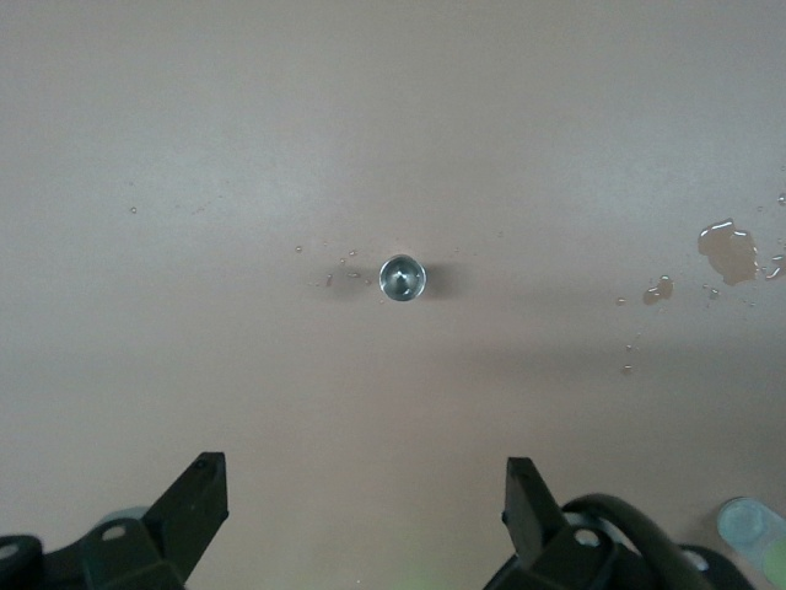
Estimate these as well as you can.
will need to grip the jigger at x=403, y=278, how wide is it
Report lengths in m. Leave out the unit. 0.049
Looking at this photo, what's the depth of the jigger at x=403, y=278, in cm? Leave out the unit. 50.7
